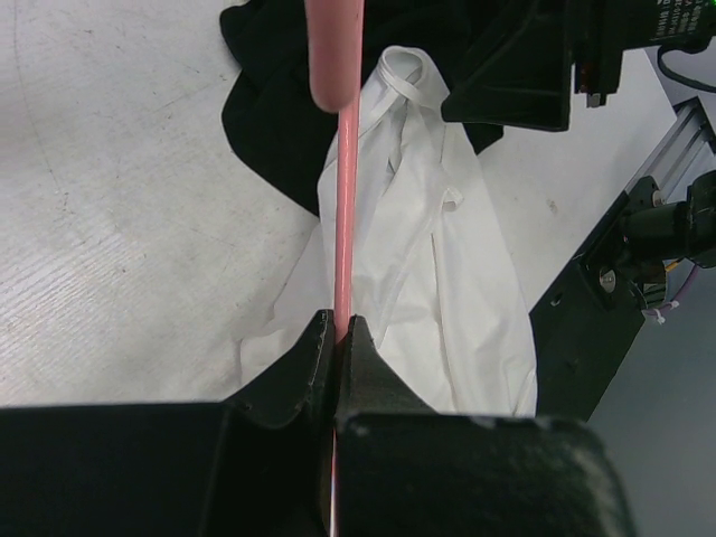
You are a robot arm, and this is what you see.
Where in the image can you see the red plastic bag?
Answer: I can't tell, because I don't see any red plastic bag.
camera to the surface at (498, 111) distance pls
I need it in inches.
Answer: ~10.8 inches
Give me the range from the camera to the surface at (399, 157). I need it in inches.
Answer: ~13.4 inches
From this vantage point, how far off is the table at (112, 168), in inches?
Answer: ~10.4 inches
